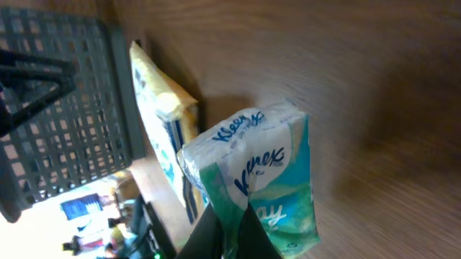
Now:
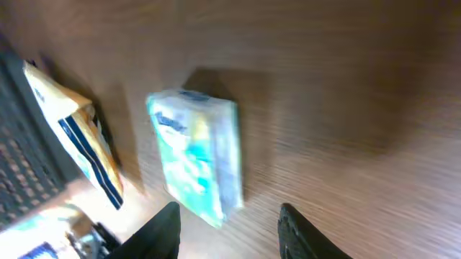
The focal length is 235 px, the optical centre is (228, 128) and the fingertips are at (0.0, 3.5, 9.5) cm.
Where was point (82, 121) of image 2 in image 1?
[186, 126]
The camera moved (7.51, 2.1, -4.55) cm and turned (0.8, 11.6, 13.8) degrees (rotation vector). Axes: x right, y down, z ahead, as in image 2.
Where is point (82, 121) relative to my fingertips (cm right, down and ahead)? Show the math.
Same point in image 1: (186, 126)
Lens distortion: small
Without the rotation = (186, 126) rotated by (-0.8, -11.6, -13.8) degrees = (136, 146)
Disparity in x = 136 - 82 = 54 px
Pixels from centre = 136 - 228 = -92 px
Depth = (focal length × move right - pixels from centre × move ahead) / disparity = (235 × 7.51 - (-92) × (-4.55)) / 54 = (1764.85 - 418.6) / 54 = 1346.25 / 54 = 24.9 cm
Right of the camera ≈ -15.7 cm
Down from the camera ≈ -0.7 cm
Offset = (right, down, depth) - fingertips = (-15.7, -0.7, 24.9) - (0.0, 3.5, 9.5) = (-15.7, -4.2, 15.4) cm
Would the fingertips close on that exact spot? no
